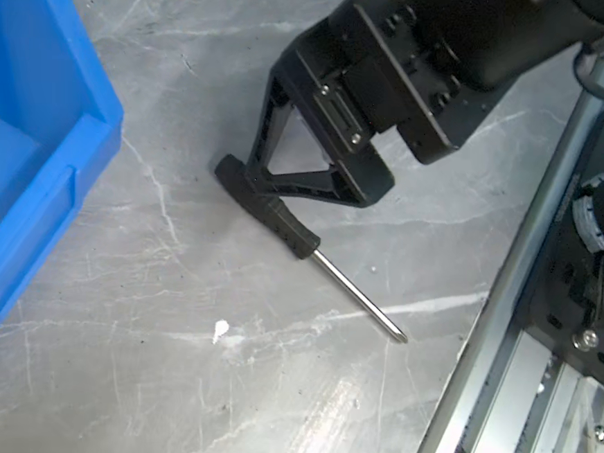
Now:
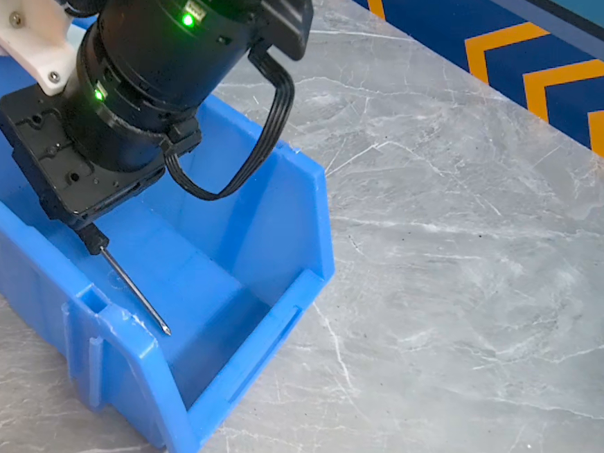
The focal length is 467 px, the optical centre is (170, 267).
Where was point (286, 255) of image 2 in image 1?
[62, 99]
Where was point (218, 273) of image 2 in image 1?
[7, 134]
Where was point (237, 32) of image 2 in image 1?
moved
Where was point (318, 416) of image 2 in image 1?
[137, 285]
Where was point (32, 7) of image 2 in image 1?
out of view
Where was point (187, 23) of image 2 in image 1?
out of view
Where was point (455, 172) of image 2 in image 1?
out of view
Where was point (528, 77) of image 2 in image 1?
out of view
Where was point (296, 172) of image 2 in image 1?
out of view
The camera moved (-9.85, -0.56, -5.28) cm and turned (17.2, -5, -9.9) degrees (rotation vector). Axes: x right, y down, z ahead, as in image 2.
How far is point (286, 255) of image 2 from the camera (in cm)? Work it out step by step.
In image 1: (62, 99)
Lens distortion: small, but non-square pixels can throw off triangulation
Depth ≈ 29.6 cm
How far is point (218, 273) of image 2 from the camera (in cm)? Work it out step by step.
In image 1: (7, 134)
Lens distortion: small, but non-square pixels can throw off triangulation
Depth ≈ 34.3 cm
